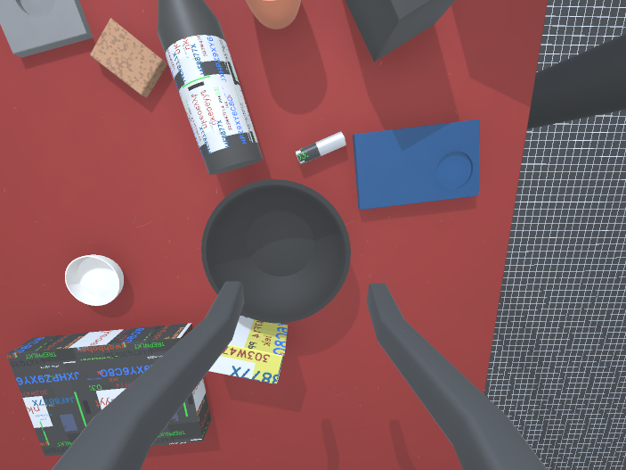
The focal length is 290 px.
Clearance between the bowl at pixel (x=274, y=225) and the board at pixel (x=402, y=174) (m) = 0.03
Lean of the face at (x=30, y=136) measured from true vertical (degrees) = 90
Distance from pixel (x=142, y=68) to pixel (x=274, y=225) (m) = 0.19
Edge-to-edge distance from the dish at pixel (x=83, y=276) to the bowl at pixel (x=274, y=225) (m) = 0.11
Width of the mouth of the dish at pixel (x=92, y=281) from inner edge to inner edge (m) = 0.05
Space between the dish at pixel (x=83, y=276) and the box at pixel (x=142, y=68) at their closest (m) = 0.17
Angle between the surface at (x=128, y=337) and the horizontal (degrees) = 90
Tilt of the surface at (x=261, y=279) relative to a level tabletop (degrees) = 41
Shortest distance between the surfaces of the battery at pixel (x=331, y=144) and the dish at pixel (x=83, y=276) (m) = 0.23
